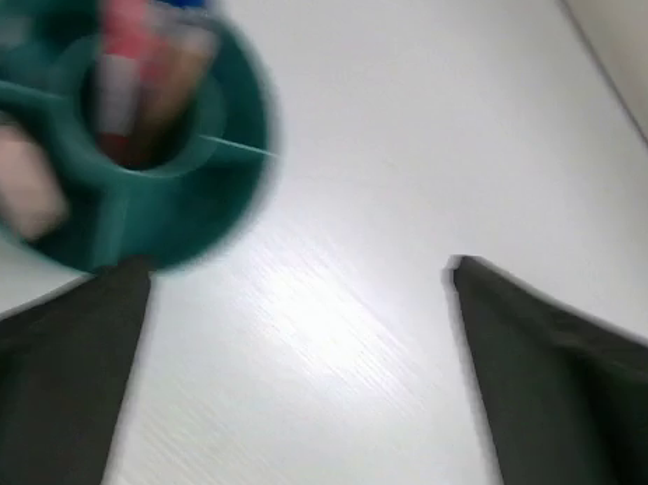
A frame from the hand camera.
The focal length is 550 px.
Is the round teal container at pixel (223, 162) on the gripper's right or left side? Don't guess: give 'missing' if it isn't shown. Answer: Left
